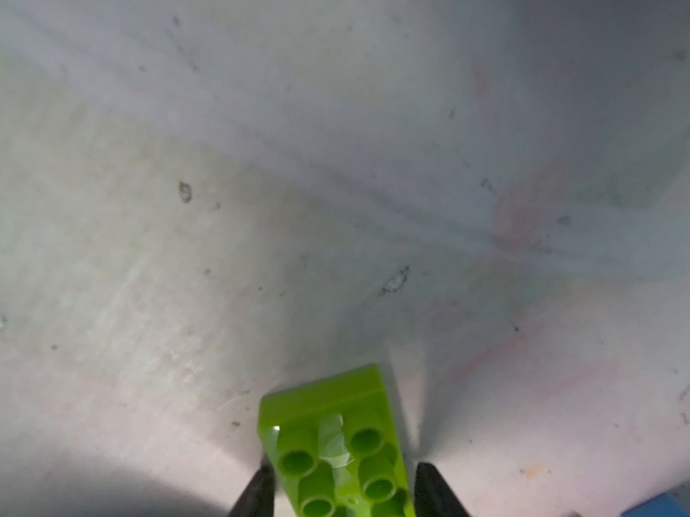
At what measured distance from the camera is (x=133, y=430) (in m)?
0.079

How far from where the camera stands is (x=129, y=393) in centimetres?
7.6

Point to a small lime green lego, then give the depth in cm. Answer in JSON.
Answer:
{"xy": [337, 457], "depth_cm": 8.1}

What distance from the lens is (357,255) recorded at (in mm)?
72

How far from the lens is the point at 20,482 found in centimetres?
7.9

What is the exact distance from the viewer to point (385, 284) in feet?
0.247

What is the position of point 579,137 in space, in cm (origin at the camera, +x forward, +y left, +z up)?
(7.0, -4.8, 2.3)

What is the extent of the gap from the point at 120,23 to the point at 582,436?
0.149 meters

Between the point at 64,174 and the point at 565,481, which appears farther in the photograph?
the point at 565,481

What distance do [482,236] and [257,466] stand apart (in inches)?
3.19

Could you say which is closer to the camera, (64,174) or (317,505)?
(64,174)

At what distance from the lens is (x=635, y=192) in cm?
7.6

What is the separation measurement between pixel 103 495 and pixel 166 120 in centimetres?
9.1

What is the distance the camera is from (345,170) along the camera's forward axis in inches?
2.61

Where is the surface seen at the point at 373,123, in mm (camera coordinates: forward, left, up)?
(64, -5, 23)

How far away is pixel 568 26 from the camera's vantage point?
0.063m

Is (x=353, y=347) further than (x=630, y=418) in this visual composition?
No

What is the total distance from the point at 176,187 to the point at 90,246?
0.067 ft
